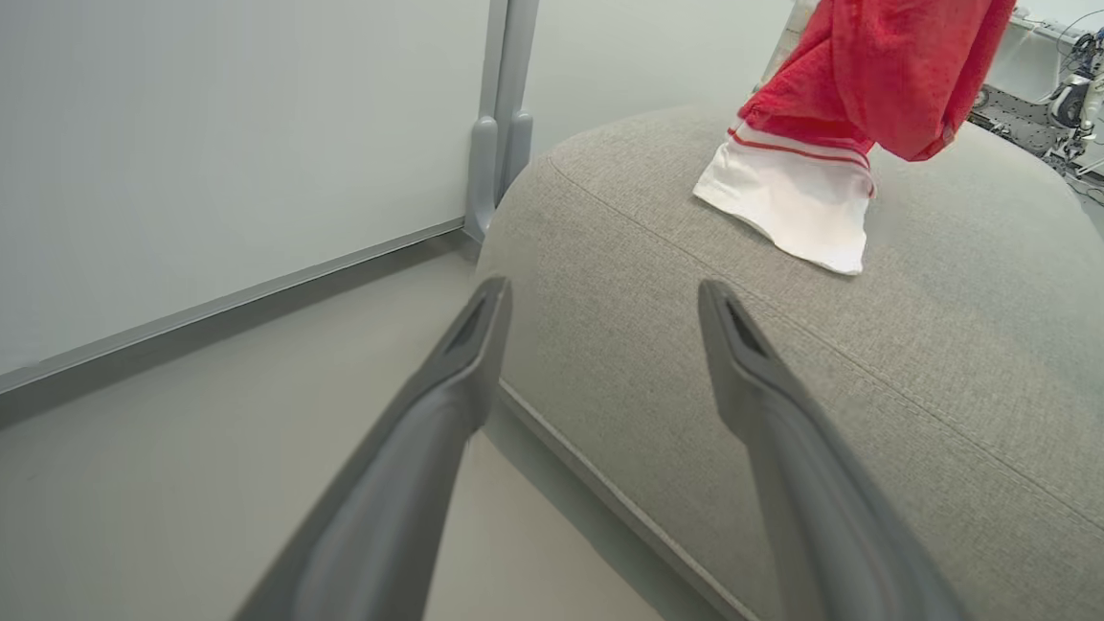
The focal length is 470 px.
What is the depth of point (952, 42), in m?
0.27
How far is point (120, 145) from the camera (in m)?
0.35
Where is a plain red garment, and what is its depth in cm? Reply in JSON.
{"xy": [878, 82], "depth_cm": 27.8}
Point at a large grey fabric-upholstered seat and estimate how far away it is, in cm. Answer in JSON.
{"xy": [976, 357], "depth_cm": 27.0}
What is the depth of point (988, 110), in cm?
223.9
